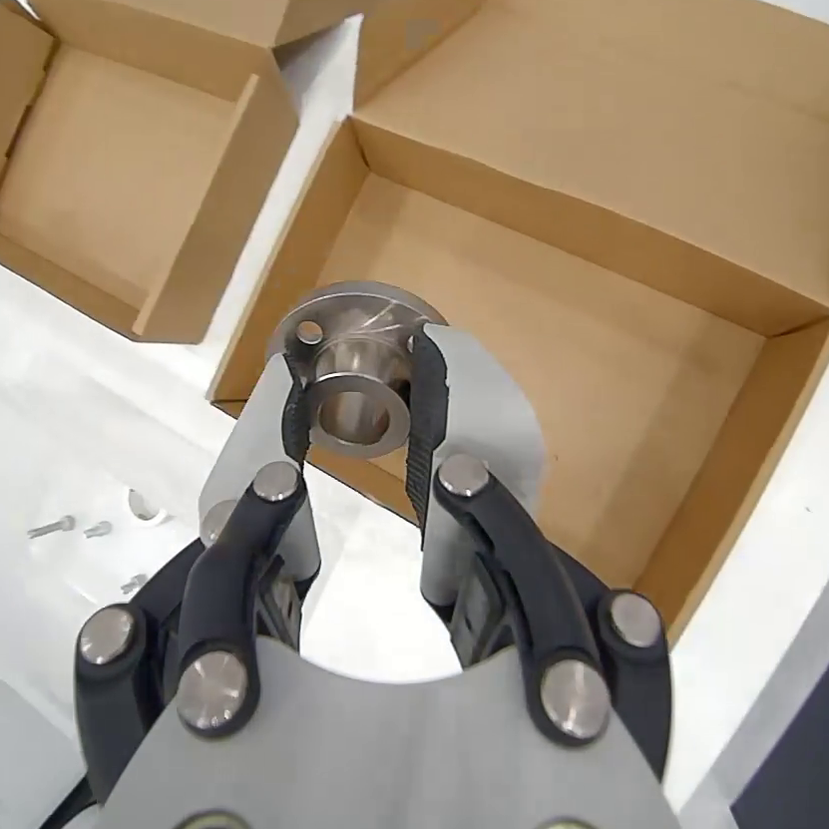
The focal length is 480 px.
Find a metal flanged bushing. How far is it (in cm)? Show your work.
Position in the image: (346, 338)
Opposite edges: (320, 445), (374, 282)
Span in pixels = √((374 − 320)² + (445 − 282)²) = 172 px
True span ≈ 4.8 cm
Depth = focal length × true span ÷ span in pixels = 480 × 4.8 ÷ 172 = 13.4 cm
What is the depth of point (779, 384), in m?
0.266
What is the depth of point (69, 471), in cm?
44.1
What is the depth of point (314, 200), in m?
0.328
